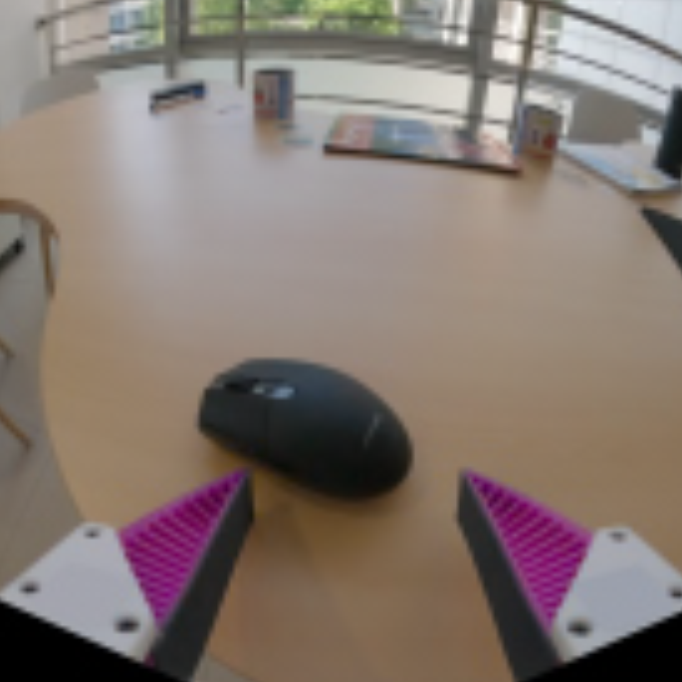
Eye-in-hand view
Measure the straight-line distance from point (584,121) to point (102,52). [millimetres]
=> Around 2449 millimetres
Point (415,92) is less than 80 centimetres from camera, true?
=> No
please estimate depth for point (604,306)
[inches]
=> Around 12.8 inches
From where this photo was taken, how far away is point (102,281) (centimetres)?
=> Around 32.0 centimetres
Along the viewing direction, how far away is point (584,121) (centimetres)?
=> Around 121.6 centimetres
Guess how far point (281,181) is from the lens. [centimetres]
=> Around 46.5 centimetres
